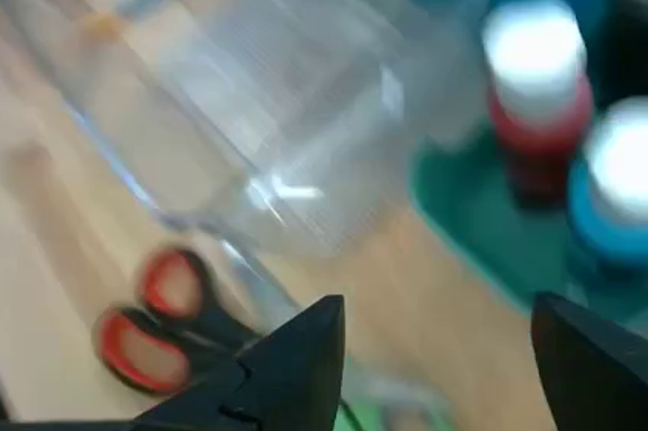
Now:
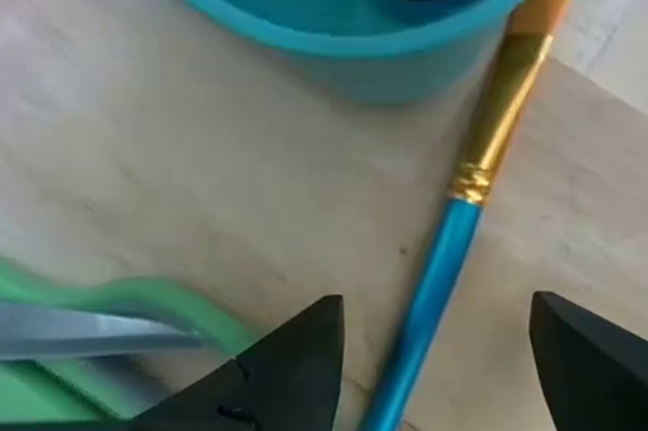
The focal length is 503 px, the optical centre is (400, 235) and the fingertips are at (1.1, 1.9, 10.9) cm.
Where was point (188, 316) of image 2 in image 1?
[427, 408]
